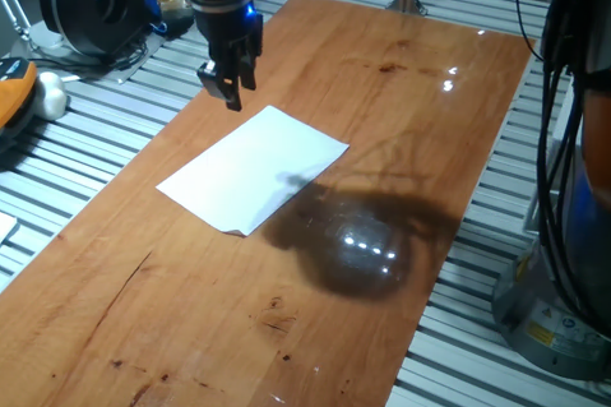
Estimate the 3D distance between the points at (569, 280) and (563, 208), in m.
0.083
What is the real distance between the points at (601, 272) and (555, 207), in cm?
9.2
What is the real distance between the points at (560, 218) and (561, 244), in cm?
3.1
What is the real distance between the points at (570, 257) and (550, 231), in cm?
4.0
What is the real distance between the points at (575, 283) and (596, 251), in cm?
4.4
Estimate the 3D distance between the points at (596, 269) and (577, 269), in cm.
2.0
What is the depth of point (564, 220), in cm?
68.4
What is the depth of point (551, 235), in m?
0.693
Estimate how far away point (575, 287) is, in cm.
67.8
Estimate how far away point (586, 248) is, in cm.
66.2
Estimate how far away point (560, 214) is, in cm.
69.0
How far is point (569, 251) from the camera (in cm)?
67.2
